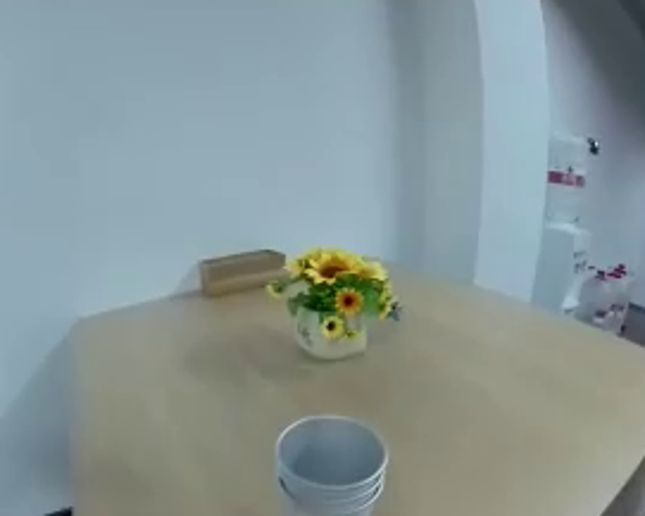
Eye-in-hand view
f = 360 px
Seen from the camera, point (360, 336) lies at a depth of 0.567 metres.
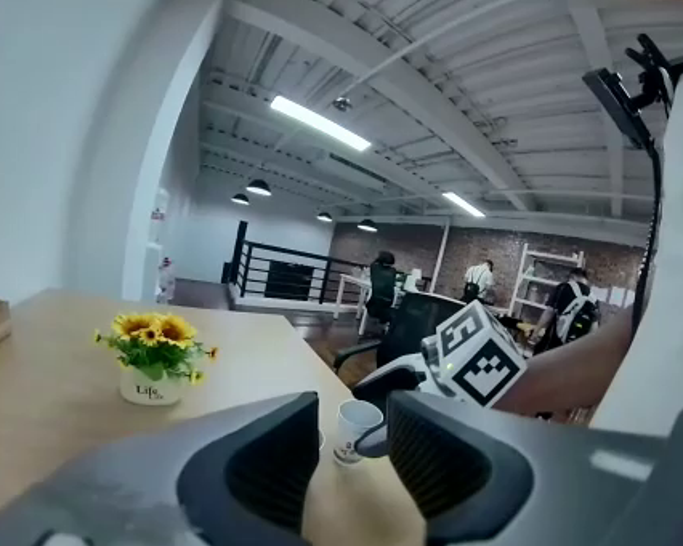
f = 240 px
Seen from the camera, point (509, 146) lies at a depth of 2.473 metres.
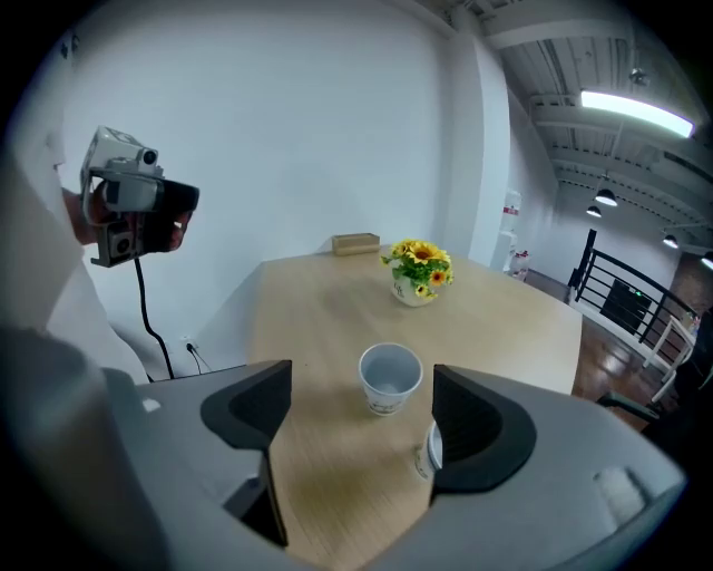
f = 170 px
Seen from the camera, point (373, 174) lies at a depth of 0.812 metres.
